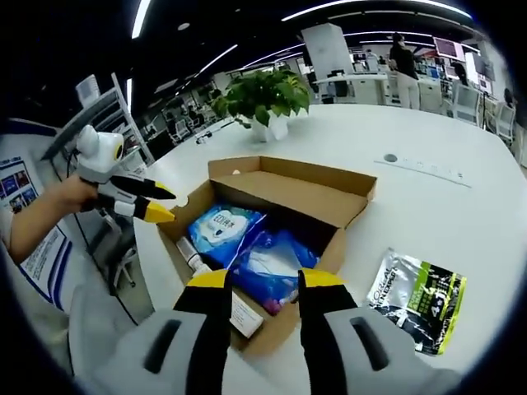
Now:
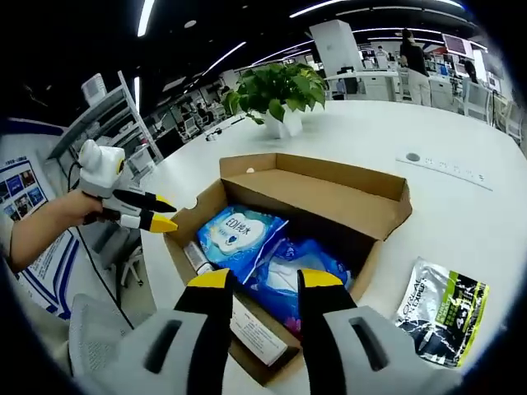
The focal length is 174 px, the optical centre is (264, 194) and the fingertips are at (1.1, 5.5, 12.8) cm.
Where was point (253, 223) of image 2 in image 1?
[237, 218]
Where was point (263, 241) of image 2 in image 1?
[244, 232]
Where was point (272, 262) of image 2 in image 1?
[253, 251]
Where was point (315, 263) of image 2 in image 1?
[288, 250]
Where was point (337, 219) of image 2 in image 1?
[305, 211]
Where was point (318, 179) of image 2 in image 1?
[296, 179]
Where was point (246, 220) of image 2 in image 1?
[231, 216]
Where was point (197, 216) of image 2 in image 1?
[188, 213]
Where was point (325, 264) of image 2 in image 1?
[297, 251]
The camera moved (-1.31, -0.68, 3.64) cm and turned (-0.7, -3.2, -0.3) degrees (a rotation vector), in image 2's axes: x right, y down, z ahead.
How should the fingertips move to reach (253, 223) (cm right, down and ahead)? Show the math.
In image 1: (237, 218)
Lens distortion: small
With the camera's turn undone = (237, 218) rotated by (0.7, 3.2, 0.3) degrees = (247, 216)
Disparity in y = 216 - 223 = -7 px, too small to triangulate
Depth ≈ 25.9 cm
Right of the camera = (x - centre x) × depth / focal length = (253 - 264) × 25.9 / 174 = -1.6 cm
Down from the camera = (y - centre y) × depth / focal length = (223 - 194) × 25.9 / 174 = 4.3 cm
From the fingertips = (right, down, depth) - fingertips = (-1.6, 4.3, 25.9) - (1.1, 5.5, 12.8) = (-2.7, -1.2, 13.1) cm
Is that point where the fingertips would close? no
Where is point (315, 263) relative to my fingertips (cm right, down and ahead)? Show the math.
In image 1: (288, 250)
Lens distortion: too large to triangulate
Depth ≈ 16.6 cm
Right of the camera ≈ 5.4 cm
Down from the camera ≈ 7.2 cm
From the fingertips = (right, down, depth) - fingertips = (5.4, 7.2, 16.6) - (1.1, 5.5, 12.8) = (4.3, 1.7, 3.8) cm
Is that point where the fingertips would close? no
